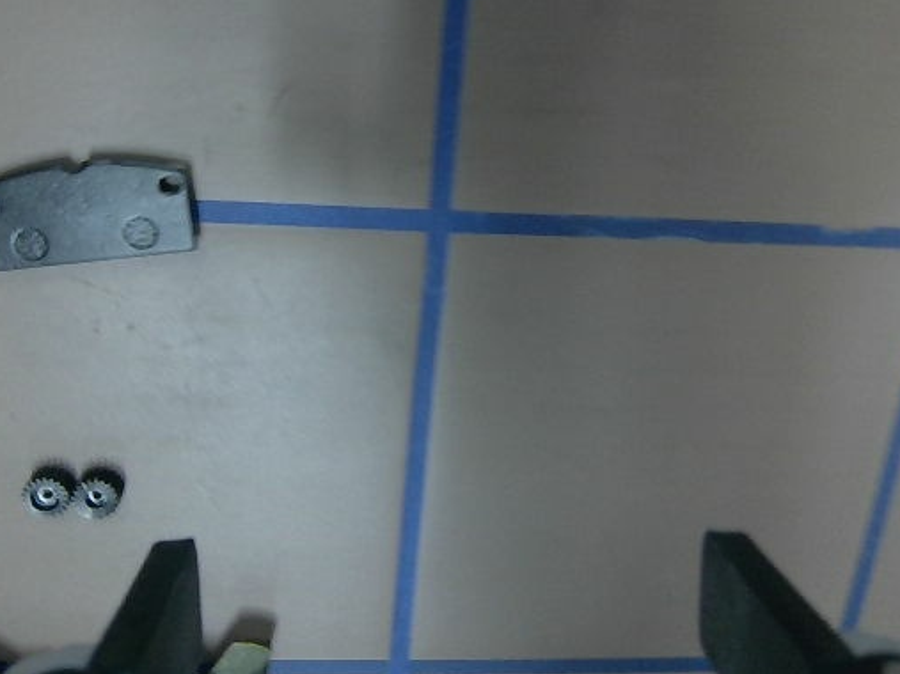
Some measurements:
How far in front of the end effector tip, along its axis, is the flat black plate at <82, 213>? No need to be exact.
Roughly 22 cm.
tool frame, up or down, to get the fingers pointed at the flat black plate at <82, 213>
Up.
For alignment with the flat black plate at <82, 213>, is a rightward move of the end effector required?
no
